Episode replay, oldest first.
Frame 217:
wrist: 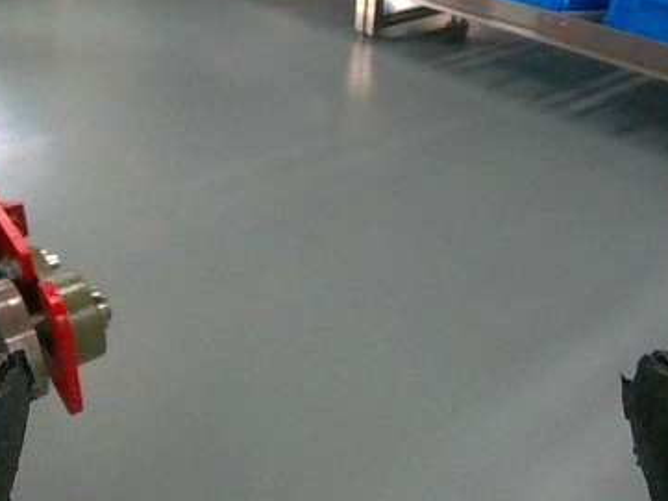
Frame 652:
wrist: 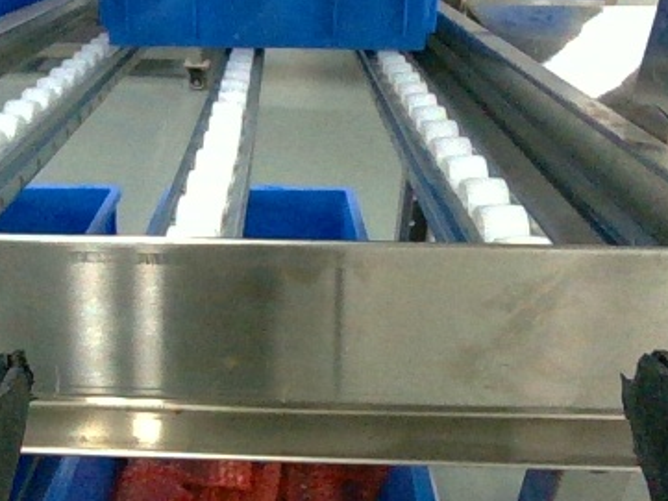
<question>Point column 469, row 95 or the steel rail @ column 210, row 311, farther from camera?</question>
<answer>Point column 469, row 95</answer>
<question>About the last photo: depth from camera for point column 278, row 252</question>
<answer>Approx. 25.6 centimeters</answer>
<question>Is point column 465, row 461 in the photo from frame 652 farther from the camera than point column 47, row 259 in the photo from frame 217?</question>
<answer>No</answer>
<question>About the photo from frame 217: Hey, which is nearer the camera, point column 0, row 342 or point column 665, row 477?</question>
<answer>Point column 665, row 477</answer>
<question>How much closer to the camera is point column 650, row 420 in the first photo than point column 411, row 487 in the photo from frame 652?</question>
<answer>60.9 centimeters</answer>
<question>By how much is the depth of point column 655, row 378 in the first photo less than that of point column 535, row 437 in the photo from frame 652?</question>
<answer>19.3 centimeters</answer>
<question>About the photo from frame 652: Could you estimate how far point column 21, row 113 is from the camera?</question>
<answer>Approx. 48.5 centimeters</answer>
